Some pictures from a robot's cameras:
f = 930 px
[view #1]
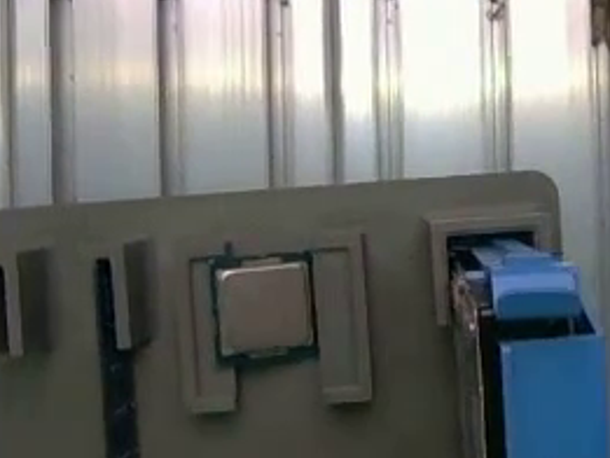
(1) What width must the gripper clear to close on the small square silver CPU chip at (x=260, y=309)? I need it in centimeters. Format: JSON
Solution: {"value_cm": 3.2}
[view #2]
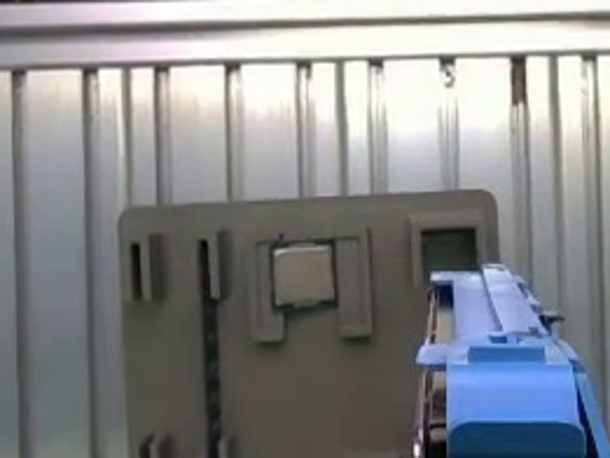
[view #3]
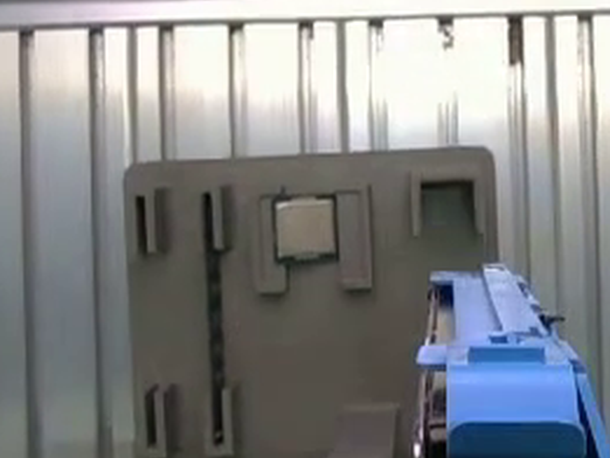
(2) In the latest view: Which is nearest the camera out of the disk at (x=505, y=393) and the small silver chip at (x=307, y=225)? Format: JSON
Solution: {"value": "disk"}
